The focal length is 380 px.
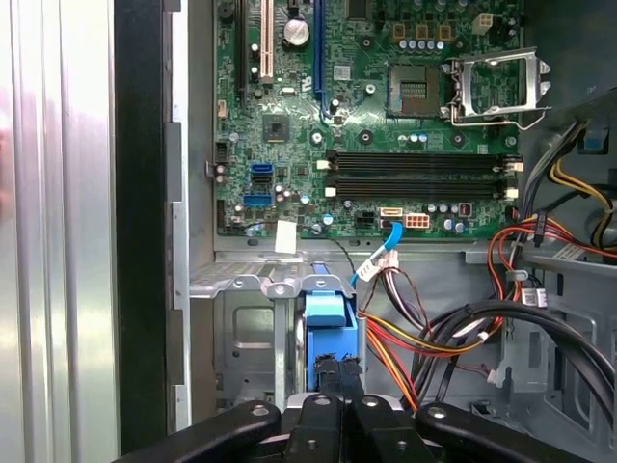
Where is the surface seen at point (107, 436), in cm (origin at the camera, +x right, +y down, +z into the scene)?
(-17.5, 17.4, 32.8)

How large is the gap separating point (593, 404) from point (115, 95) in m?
0.31

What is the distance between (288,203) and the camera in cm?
30.6

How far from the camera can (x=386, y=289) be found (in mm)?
306

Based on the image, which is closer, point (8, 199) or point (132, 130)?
point (132, 130)

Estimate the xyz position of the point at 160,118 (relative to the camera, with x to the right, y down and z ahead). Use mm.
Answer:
(-58, -46, 149)

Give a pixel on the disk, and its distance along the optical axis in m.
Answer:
[328, 319], 0.157 m

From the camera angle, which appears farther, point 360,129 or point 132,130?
point 360,129

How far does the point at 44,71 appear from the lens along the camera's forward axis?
31.7cm

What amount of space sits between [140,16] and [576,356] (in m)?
0.28

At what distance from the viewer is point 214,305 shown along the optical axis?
324 mm

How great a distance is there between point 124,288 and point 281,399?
8.4cm

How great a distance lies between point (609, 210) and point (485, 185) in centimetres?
8.4

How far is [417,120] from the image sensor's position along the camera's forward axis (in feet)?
1.01

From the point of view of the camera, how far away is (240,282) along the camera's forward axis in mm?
169

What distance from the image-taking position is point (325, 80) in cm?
30.5

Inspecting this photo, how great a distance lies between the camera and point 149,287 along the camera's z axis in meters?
0.15

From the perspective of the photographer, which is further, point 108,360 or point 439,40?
point 108,360
